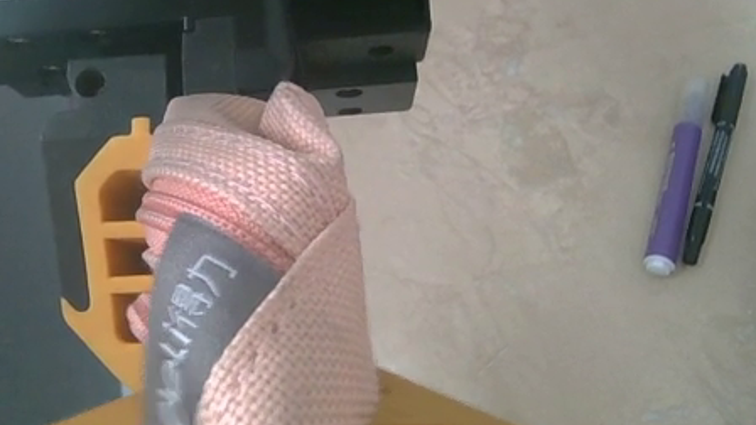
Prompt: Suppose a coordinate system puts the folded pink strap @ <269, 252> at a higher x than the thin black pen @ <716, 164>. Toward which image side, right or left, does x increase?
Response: left

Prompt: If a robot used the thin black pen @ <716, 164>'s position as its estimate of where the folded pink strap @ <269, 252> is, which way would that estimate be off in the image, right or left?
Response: right

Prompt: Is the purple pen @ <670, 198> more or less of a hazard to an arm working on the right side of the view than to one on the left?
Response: more

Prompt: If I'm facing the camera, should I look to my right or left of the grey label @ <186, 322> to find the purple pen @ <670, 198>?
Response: left

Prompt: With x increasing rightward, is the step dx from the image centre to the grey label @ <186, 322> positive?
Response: no

